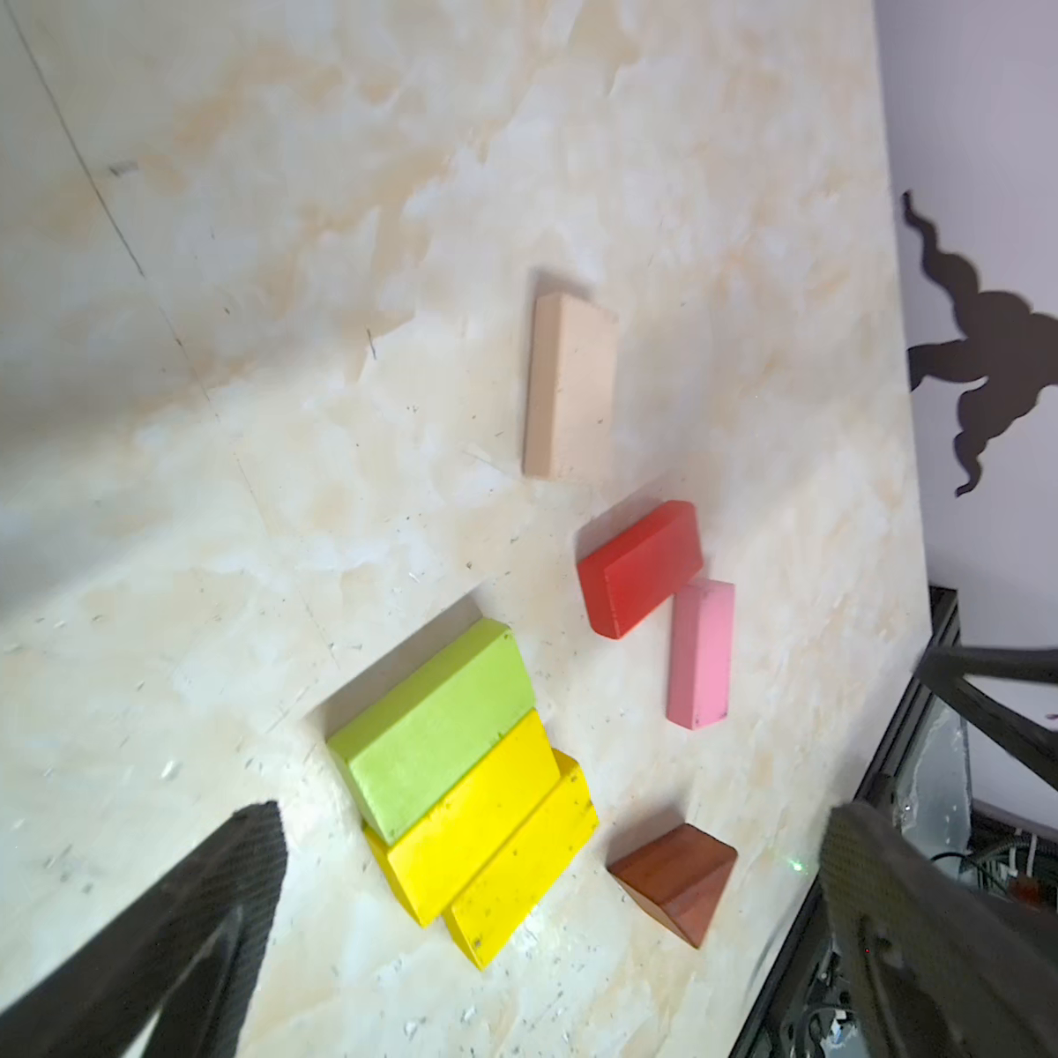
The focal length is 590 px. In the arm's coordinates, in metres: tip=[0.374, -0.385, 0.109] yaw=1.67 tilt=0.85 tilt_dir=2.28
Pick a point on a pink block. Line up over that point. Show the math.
Pink block: pixel (701, 648)
Spot straight below the gripper: (320, 697)
Error right in the image: about 0.169 m
Error up in the image: about -0.015 m (as if seen from straight overhead; perspective puts the point's pixel above the landing spot)
Image right, in the arm's axes = (cos(yaw), sin(yaw)) = (cos(1.67), sin(1.67)) = (-0.099, 0.995)
Image up, in the arm's axes = (-sin(yaw), cos(yaw)) = (-0.995, -0.099)
Move = error right * image right + error up * image up = 0.169 * (-0.099, 0.995) + (-0.015) * (-0.995, -0.099) = (-0.002, 0.170) m
Target = tip + move = (0.374, -0.385) + (-0.002, 0.170) = (0.372, -0.215) m
Length of the move = sqrt((-0.002)^2 + 0.170^2) = 0.170 m
Already lined up (within 0.02 m)? 0.170 >= 0.02, so no
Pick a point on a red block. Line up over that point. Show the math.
Red block: pixel (637, 570)
Spot straight below the gripper: (320, 697)
Error right in the image: about 0.120 m
Error up in the image: about 0.023 m
Image right, in the arm's axes = (cos(yaw), sin(yaw)) = (cos(1.67), sin(1.67)) = (-0.099, 0.995)
Image up, in the arm's axes = (-sin(yaw), cos(yaw)) = (-0.995, -0.099)
Move = error right * image right + error up * image up = 0.120 * (-0.099, 0.995) + 0.023 * (-0.995, -0.099) = (-0.035, 0.117) m
Target = tip + move = (0.374, -0.385) + (-0.035, 0.117) = (0.339, -0.268) m
Length of the move = sqrt((-0.035)^2 + 0.117^2) = 0.122 m
Already lined up (within 0.02 m)? 0.122 >= 0.02, so no
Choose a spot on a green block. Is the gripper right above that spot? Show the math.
Green block: pixel (443, 718)
Spot straight below the gripper: (320, 697)
Error right in the image: about 0.030 m
Error up in the image: about -0.010 m
Image right, in the arm's axes = (cos(yaw), sin(yaw)) = (cos(1.67), sin(1.67)) = (-0.099, 0.995)
Image up, in the arm's axes = (-sin(yaw), cos(yaw)) = (-0.995, -0.099)
Move = error right * image right + error up * image up = 0.030 * (-0.099, 0.995) + (-0.010) * (-0.995, -0.099) = (0.007, 0.031) m
Target = tip + move = (0.374, -0.385) + (0.007, 0.031) = (0.381, -0.354) m
Length of the move = sqrt(0.007^2 + 0.031^2) = 0.032 m
Lined up (within 0.02 m)? 0.032 >= 0.02, so no
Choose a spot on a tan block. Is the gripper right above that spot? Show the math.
Tan block: pixel (571, 376)
Spot straight below the gripper: (320, 697)
Error right in the image: about 0.086 m
Error up in the image: about 0.091 m
Image right, in the arm's axes = (cos(yaw), sin(yaw)) = (cos(1.67), sin(1.67)) = (-0.099, 0.995)
Image up, in the arm's axes = (-sin(yaw), cos(yaw)) = (-0.995, -0.099)
Move = error right * image right + error up * image up = 0.086 * (-0.099, 0.995) + 0.091 * (-0.995, -0.099) = (-0.099, 0.077) m
Target = tip + move = (0.374, -0.385) + (-0.099, 0.077) = (0.275, -0.308) m
Length of the move = sqrt((-0.099)^2 + 0.077^2) = 0.125 m
Lined up (within 0.02 m)? 0.125 >= 0.02, so no
